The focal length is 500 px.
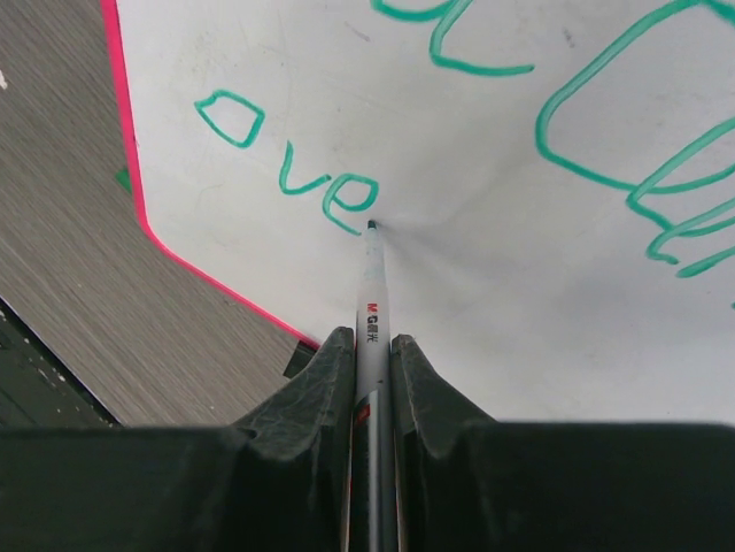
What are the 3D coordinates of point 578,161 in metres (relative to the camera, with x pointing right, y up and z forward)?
(0.056, 0.030, 0.131)

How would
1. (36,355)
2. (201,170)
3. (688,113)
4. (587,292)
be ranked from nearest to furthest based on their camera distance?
1. (688,113)
2. (587,292)
3. (201,170)
4. (36,355)

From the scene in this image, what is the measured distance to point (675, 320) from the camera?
0.15 m

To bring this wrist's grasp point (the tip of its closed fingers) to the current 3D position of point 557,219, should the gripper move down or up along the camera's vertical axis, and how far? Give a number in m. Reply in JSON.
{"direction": "up", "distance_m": 0.037}

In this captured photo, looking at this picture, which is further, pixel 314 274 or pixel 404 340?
pixel 314 274

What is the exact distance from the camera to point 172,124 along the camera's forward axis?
199mm

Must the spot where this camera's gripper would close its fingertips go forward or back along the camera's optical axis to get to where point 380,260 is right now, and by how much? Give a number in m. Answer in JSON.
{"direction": "forward", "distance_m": 0.021}

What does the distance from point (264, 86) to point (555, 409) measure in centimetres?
18.2

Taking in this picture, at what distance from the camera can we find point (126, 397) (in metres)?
0.33

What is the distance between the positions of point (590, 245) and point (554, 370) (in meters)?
0.07

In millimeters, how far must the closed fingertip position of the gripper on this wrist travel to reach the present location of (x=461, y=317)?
68

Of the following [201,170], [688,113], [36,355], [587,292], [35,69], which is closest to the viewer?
[688,113]

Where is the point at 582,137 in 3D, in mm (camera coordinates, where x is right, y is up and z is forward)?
(55, 35, 126)

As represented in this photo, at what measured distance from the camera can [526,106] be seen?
12.7 cm

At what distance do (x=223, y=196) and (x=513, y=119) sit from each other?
13.6 centimetres

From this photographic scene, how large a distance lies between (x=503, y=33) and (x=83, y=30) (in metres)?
0.28

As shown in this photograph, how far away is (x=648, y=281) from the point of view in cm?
14.8

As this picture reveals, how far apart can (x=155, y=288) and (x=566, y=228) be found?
0.26 meters

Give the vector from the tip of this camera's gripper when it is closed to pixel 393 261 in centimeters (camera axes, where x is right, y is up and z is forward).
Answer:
(0.9, 2.6, 5.0)

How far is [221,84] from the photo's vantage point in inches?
6.75

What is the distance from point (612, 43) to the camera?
0.11 meters

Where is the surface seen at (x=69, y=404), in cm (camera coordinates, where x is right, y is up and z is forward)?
(-20.0, -8.6, 33.7)

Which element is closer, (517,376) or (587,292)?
(587,292)

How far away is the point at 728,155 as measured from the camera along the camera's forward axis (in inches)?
4.42

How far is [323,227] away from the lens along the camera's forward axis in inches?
8.05

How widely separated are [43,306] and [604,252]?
335mm
